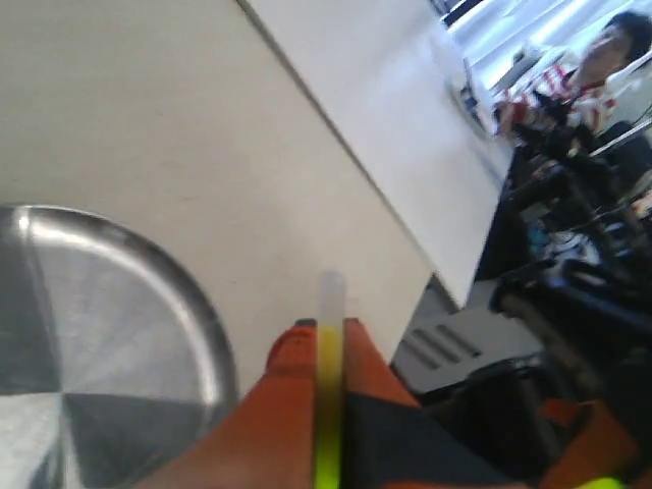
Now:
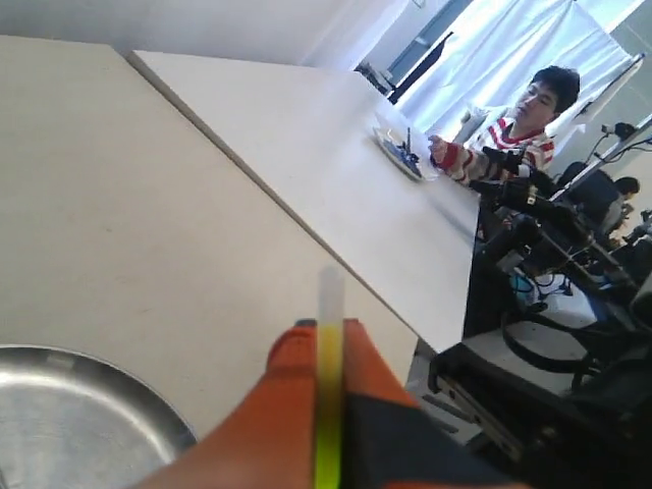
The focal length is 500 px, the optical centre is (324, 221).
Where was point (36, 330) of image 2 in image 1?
[90, 201]
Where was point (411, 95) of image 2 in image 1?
[466, 20]
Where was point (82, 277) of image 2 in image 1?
[133, 157]
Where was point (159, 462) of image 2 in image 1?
[193, 340]
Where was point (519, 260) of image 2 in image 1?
[544, 212]
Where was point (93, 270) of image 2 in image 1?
[144, 152]
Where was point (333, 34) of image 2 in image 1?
out of view
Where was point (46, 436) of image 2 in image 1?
[95, 300]
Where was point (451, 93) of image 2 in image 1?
[510, 25]
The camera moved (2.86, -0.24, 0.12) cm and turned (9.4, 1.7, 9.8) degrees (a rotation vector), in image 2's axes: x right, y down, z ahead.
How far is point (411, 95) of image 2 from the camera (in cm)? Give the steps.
In image 1: (466, 20)
Lens distortion: small
Corrected for the turn = (466, 20) rotated by (-9.4, -1.7, -9.8) degrees = (416, 92)
Shift in x = 416 - 411 = 5 px, too small to triangulate
Depth by eye: about 339.5 cm
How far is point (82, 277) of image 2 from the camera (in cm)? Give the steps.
In image 1: (133, 157)
Lens distortion: small
Corrected for the turn = (133, 157) rotated by (-9.4, -1.7, -9.8) degrees = (115, 274)
Shift in x = 115 - 82 = 33 px
Pixels from centre = 115 - 324 = -209 px
Depth = (focal length * move right - pixels from centre * move ahead) / shift = (500 * 2.86 - (-209) * 0.12) / 33 = (1430 - (-25.08)) / 33 = 1455.08 / 33 = 44.1 cm
